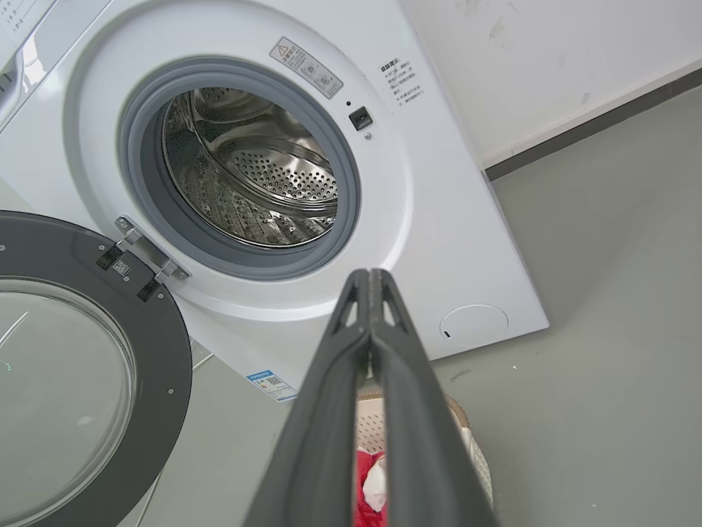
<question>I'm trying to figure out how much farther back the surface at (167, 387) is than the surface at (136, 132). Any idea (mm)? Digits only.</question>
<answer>91</answer>
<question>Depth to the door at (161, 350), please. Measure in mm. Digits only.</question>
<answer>577</answer>
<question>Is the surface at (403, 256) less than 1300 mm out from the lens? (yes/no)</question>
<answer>yes</answer>
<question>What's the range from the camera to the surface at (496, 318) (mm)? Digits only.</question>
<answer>597</answer>
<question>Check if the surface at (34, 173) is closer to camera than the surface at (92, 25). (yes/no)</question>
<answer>no</answer>
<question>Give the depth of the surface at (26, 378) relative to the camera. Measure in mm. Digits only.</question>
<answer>457</answer>
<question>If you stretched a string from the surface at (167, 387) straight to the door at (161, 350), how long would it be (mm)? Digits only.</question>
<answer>58</answer>
